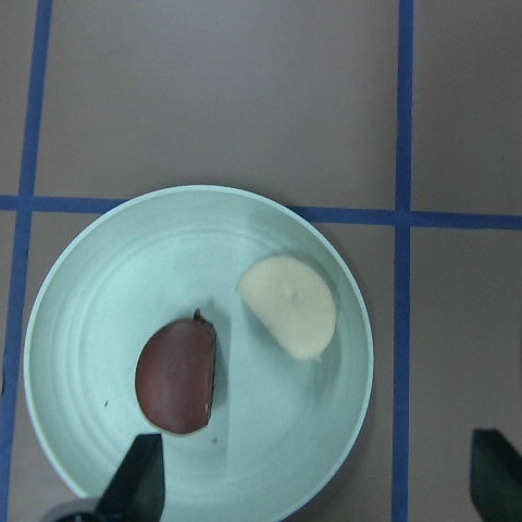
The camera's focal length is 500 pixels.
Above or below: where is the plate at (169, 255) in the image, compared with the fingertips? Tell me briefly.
In the image, the plate at (169, 255) is above the fingertips.

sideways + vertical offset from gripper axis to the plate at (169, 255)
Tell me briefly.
Approximately 3.1 inches left and 1.8 inches up.

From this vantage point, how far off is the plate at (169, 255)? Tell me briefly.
Maybe 12.3 inches.

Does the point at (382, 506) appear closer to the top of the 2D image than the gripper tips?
No.

